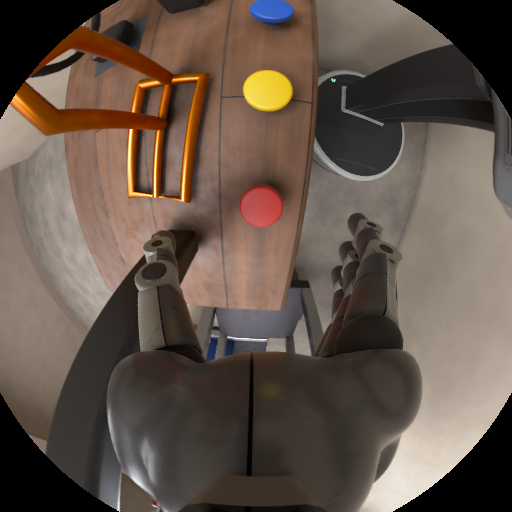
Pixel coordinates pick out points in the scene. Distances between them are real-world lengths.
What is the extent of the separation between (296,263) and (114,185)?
4.094 ft

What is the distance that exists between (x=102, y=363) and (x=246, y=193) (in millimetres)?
228

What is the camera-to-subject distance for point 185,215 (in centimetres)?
25.7

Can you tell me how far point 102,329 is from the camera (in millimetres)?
102

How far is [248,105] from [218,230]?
193 mm

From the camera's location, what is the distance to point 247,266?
12.24 inches

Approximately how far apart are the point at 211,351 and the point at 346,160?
6.538 feet

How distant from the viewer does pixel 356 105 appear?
42.1 centimetres

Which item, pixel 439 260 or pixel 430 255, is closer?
pixel 439 260

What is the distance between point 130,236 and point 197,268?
0.500 ft

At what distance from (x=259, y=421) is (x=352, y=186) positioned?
1236 millimetres

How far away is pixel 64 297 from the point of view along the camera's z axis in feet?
6.439

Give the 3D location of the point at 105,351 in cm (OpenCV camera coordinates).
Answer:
(-12.0, 7.6, 8.7)

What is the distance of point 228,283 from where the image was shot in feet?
1.100

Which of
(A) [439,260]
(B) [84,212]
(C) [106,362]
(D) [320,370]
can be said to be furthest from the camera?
(A) [439,260]

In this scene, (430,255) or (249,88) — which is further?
(430,255)

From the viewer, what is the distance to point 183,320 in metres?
0.076

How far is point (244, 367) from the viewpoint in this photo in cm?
3.1

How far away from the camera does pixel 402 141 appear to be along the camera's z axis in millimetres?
546

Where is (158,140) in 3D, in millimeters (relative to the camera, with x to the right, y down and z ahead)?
(-133, -157, 176)

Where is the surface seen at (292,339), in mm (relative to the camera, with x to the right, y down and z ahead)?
(319, 729, 1385)

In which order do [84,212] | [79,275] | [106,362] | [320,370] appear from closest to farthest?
[320,370] → [106,362] → [84,212] → [79,275]

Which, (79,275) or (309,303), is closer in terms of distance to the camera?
(309,303)
